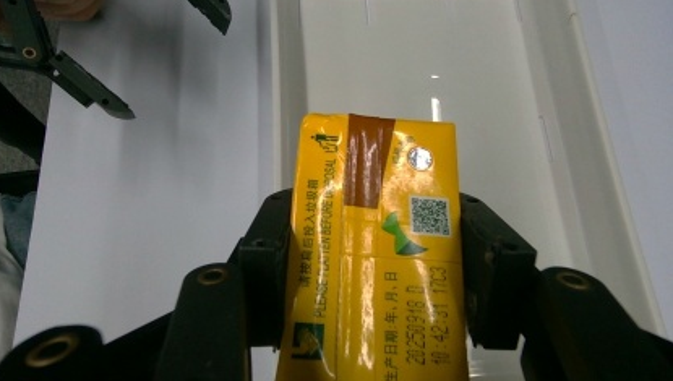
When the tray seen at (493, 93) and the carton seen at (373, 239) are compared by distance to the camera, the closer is the carton.
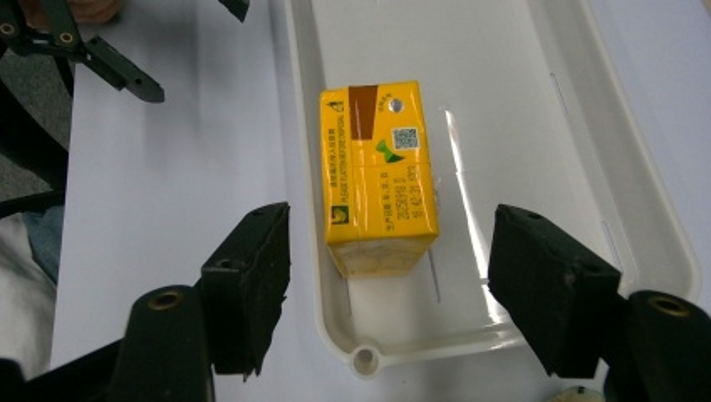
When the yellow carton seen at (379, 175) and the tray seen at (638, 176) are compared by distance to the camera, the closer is the yellow carton.
